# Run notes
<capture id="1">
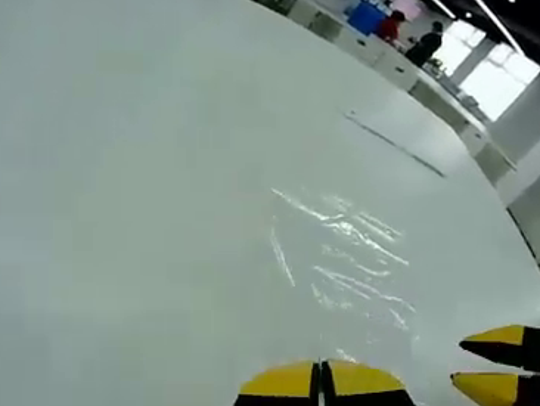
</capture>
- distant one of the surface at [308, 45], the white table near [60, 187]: the surface at [308, 45]
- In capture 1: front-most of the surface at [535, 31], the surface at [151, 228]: the surface at [151, 228]
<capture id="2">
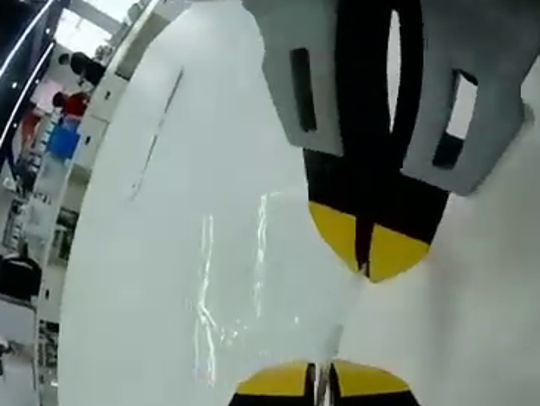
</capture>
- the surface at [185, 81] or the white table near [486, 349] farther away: the surface at [185, 81]
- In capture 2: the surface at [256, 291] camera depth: 253 millimeters
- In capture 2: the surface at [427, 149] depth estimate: 79 millimeters
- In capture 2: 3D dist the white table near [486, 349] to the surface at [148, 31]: 3014 millimeters
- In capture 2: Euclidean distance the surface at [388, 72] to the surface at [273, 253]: 178 millimeters
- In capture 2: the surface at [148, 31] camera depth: 2351 millimeters
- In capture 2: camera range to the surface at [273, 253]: 253 millimeters
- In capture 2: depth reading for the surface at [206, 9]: 735 millimeters
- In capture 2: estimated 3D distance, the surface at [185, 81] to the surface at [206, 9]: 340 millimeters
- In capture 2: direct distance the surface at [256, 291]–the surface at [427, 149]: 203 millimeters
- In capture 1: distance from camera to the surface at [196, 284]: 193 millimeters
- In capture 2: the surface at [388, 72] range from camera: 231 millimeters
